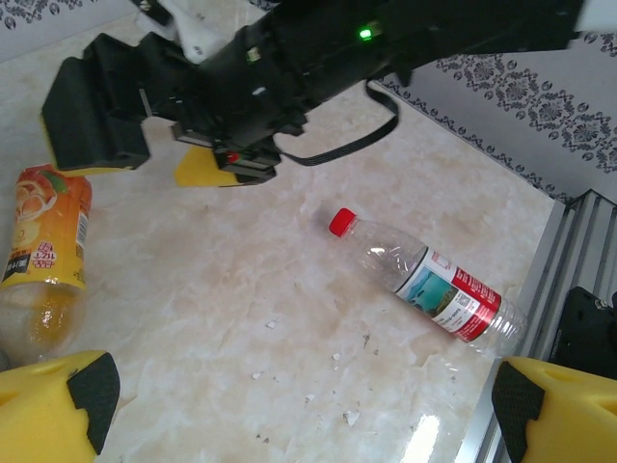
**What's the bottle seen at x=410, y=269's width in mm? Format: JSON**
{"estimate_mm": 60}

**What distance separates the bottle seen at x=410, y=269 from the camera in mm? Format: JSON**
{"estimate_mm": 390}

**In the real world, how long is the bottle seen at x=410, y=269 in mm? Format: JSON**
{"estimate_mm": 224}

